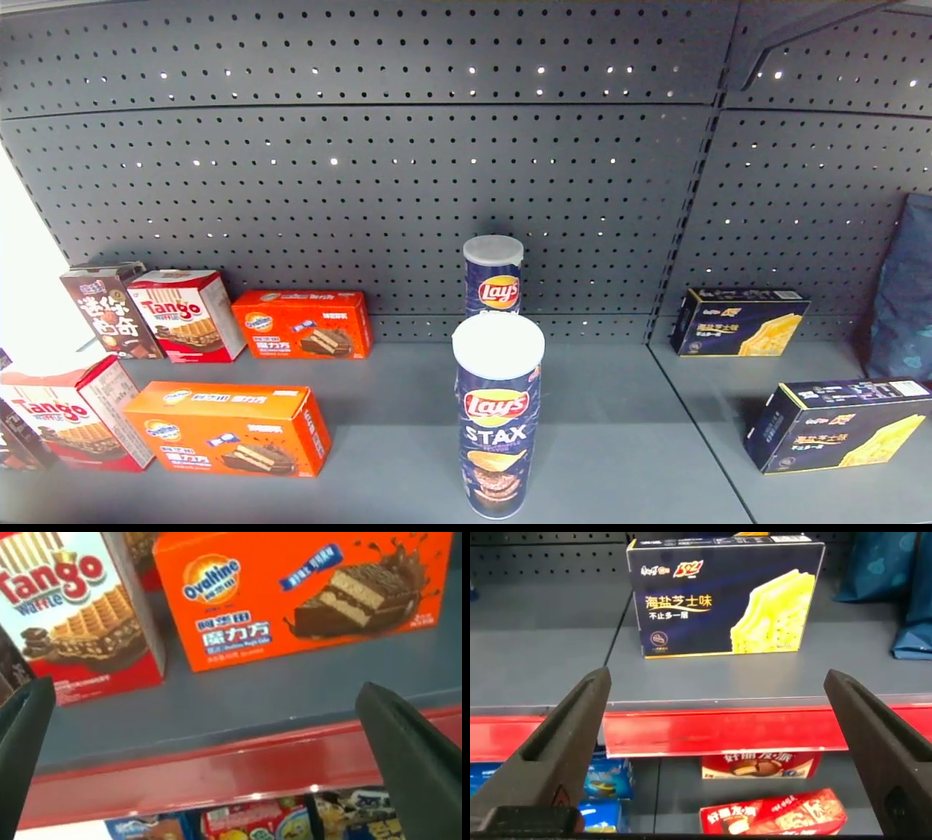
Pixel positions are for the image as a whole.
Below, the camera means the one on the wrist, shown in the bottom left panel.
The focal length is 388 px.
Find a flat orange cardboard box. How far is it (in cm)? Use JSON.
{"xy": [306, 585], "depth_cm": 24.6}
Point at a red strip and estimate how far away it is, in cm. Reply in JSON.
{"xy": [188, 776], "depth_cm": 25.2}
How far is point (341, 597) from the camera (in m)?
0.25
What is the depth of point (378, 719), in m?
0.11
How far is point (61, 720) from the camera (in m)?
0.31
